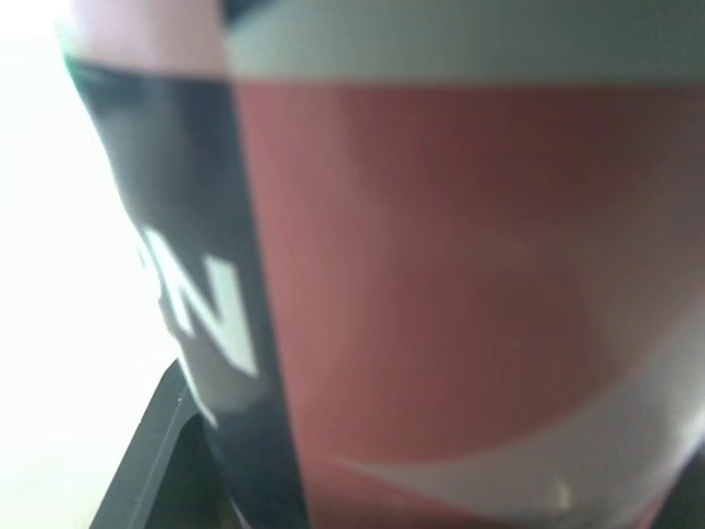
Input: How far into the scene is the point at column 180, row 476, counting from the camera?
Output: Its depth is about 64 mm.
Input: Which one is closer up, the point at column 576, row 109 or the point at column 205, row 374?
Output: The point at column 576, row 109, I think.
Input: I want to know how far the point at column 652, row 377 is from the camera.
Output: 58 mm, roughly.
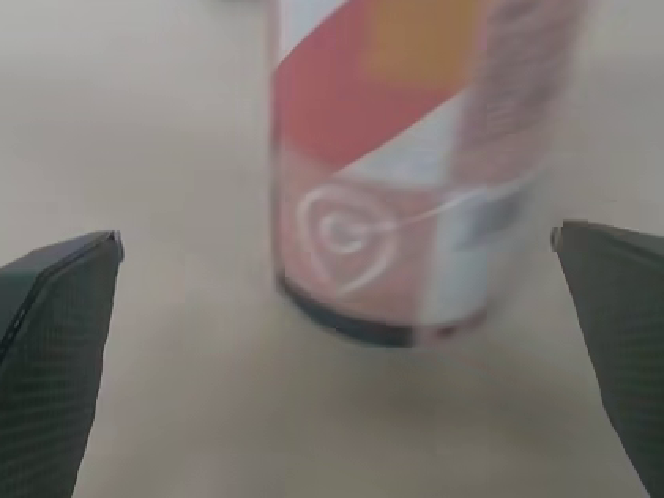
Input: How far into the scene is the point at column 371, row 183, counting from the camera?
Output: Its depth is about 130 mm.
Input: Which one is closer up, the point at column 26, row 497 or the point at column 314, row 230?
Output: The point at column 26, row 497, I think.
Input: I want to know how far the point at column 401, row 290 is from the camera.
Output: 146 mm, roughly.
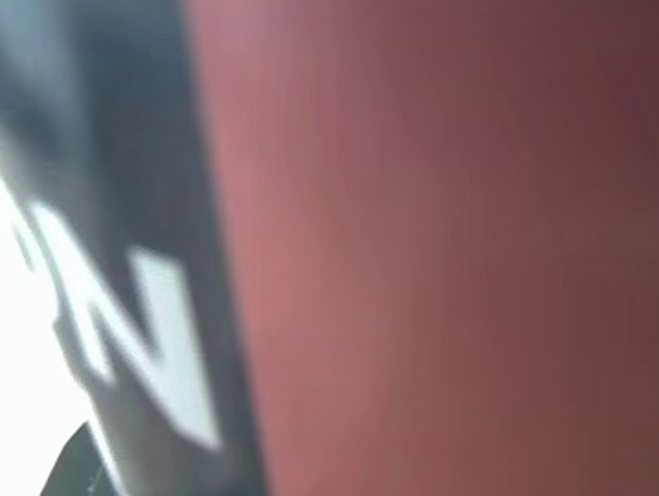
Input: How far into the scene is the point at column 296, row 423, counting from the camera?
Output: Its depth is about 54 mm.
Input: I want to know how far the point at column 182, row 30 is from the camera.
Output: 49 mm, roughly.
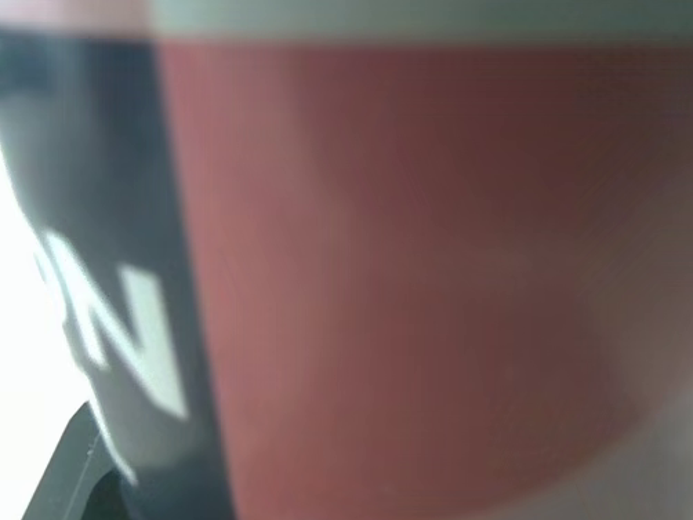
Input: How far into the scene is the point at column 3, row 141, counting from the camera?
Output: Its depth is about 48 mm.
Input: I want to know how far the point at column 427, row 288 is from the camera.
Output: 36 mm, roughly.
